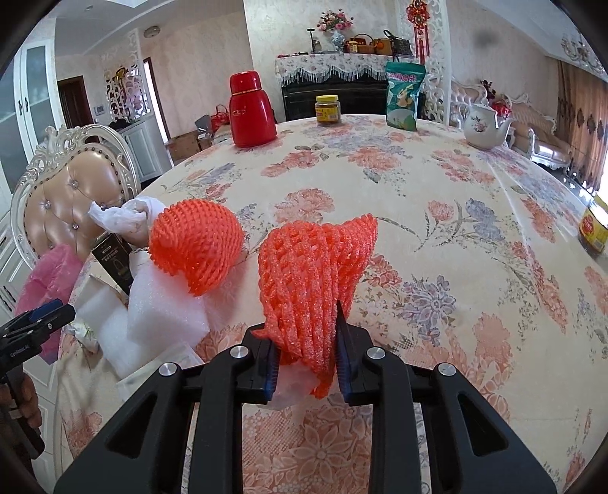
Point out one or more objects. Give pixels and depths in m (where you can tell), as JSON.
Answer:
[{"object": "red flask", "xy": [251, 110], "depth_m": 0.565}, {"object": "green snack bag", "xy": [403, 97], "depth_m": 0.581}, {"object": "round table", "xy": [436, 212], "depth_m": 0.308}, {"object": "white teapot", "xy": [485, 127], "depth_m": 0.469}, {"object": "dark cabinet", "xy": [342, 97]}, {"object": "orange net sleeve", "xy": [315, 274]}]

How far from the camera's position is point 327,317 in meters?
0.097

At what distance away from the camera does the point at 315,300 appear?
9.6cm

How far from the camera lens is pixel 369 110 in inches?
80.35

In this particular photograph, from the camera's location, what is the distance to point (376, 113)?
205.7cm

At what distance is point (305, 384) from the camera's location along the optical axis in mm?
100

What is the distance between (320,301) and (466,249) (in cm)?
24.7

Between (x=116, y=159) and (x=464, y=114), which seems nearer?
(x=116, y=159)

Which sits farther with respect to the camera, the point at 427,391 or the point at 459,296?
the point at 459,296

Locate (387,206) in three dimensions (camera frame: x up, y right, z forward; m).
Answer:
(0.065, 0.121, 0.327)

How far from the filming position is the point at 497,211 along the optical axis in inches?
11.67

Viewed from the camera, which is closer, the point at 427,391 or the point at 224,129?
the point at 427,391

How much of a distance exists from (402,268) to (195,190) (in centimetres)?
43.1

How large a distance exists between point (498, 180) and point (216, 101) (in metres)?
4.114

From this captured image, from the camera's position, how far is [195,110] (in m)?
3.158

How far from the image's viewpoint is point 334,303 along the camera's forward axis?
102mm

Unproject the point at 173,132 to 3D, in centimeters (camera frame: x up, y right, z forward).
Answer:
(212.2, -235.3, 331.1)
